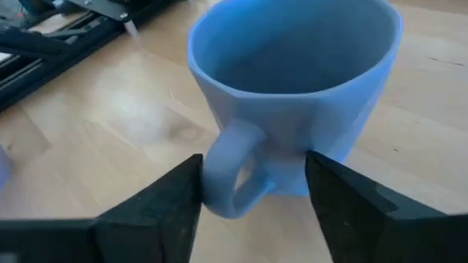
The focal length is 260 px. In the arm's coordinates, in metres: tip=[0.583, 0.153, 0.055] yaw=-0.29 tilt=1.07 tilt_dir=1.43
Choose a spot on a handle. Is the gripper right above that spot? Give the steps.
Handle: pixel (229, 202)
Spot straight below the gripper: (256, 165)
Gap right in the image ≈ -0.009 m
Gap up in the image ≈ -0.017 m
Image right, in the arm's axes = (cos(yaw), sin(yaw)) = (cos(-0.29), sin(-0.29)) = (0.958, -0.286)
Image up, in the arm's axes = (-sin(yaw), cos(yaw)) = (0.286, 0.958)
Move = gap right × image right + gap up × image up = -0.009 × (0.958, -0.286) + (-0.017) × (0.286, 0.958) = (-0.013, -0.014) m
Goal = tip + move = (0.583, 0.153) + (-0.013, -0.014) = (0.570, 0.139) m
Length of the move = √((-0.013)² + (-0.014)²) = 0.019 m
Lined up (within 0.02 m)? 0.019 < 0.02, so yes
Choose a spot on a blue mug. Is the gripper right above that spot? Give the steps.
Blue mug: pixel (293, 43)
Spot straight below the gripper: (256, 165)
Gap right in the image ≈ 0.028 m
Gap up in the image ≈ 0.081 m
Image right, in the arm's axes = (cos(yaw), sin(yaw)) = (cos(-0.29), sin(-0.29)) = (0.958, -0.286)
Image up, in the arm's axes = (-sin(yaw), cos(yaw)) = (0.286, 0.958)
Move = gap right × image right + gap up × image up = 0.028 × (0.958, -0.286) + 0.081 × (0.286, 0.958) = (0.050, 0.070) m
Goal = tip + move = (0.583, 0.153) + (0.050, 0.070) = (0.633, 0.223) m
Length of the move = √(0.050² + 0.070²) = 0.086 m
Lined up (within 0.02 m)? 0.086 ≥ 0.02, so no
